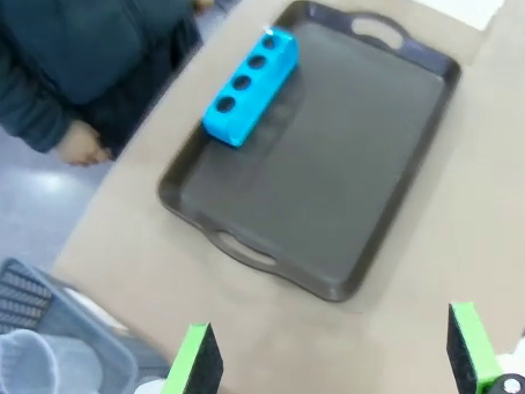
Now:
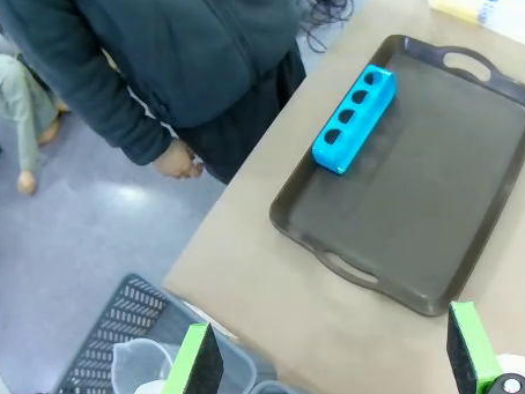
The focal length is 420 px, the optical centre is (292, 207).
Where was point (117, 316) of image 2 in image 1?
[3, 305]
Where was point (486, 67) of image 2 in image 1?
[398, 34]
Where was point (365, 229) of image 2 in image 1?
[261, 206]
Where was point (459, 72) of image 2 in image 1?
[369, 39]
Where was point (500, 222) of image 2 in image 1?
[411, 197]
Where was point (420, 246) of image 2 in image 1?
[321, 224]
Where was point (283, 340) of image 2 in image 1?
[176, 329]
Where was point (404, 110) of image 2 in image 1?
[306, 78]
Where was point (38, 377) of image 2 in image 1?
out of view
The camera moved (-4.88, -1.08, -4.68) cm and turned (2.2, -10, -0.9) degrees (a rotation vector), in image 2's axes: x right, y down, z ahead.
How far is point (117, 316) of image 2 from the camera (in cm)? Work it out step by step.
In image 1: (3, 305)
Lens distortion: too large to triangulate
Depth ≈ 52.3 cm
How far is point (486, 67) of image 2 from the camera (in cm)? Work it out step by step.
In image 1: (398, 34)
Lens distortion: too large to triangulate
Depth ≈ 61.5 cm
